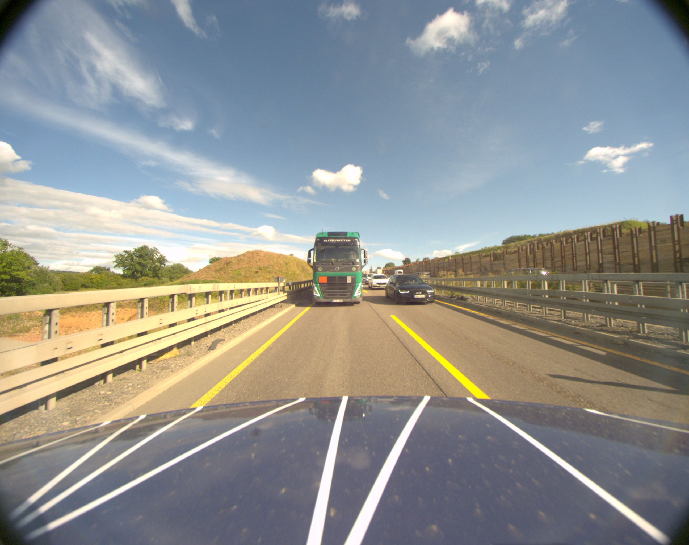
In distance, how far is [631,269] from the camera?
19.0m

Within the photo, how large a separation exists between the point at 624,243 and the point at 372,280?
20357mm

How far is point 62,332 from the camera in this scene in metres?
27.8

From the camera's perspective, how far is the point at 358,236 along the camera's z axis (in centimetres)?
1306

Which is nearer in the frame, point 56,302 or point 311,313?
point 311,313

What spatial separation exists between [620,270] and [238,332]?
1117 inches

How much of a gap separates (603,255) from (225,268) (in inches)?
3148

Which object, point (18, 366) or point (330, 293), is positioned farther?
point (330, 293)

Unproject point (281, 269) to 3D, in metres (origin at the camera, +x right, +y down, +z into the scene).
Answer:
(-20.78, -1.76, 77.96)

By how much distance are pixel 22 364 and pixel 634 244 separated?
30463 mm

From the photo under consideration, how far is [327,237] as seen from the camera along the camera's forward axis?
11.5 meters

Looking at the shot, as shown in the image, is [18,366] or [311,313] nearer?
[18,366]

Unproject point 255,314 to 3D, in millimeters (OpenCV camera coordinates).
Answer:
(-3015, 1300, 8087)

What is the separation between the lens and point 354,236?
12.8 metres

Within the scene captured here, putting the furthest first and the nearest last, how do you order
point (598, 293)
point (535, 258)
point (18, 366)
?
1. point (535, 258)
2. point (598, 293)
3. point (18, 366)

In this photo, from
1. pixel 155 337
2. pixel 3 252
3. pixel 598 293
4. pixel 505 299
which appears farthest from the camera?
pixel 3 252

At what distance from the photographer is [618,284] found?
18.1 ft

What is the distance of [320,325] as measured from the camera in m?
8.11

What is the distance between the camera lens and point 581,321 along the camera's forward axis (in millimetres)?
7003

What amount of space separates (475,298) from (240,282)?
65343 millimetres

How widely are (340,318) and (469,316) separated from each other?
15.6 ft

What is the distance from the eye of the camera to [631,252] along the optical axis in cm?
1894

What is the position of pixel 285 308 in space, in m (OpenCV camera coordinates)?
(-2.93, 1.61, 11.79)
